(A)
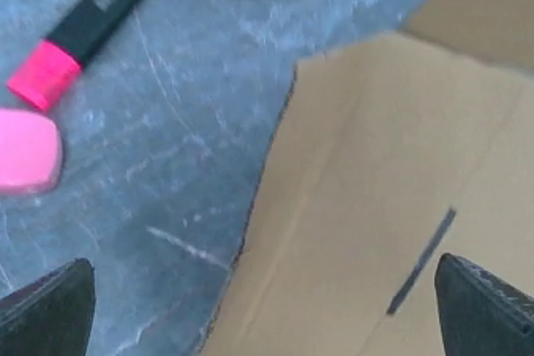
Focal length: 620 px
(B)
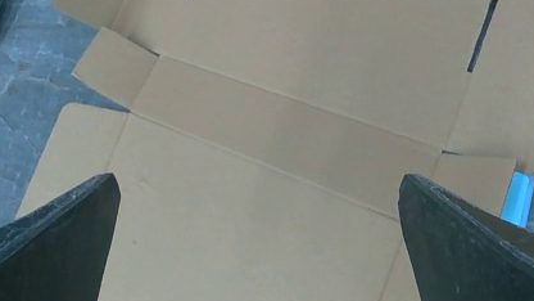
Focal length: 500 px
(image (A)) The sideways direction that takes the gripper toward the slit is right.
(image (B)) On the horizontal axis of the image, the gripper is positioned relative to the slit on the left.
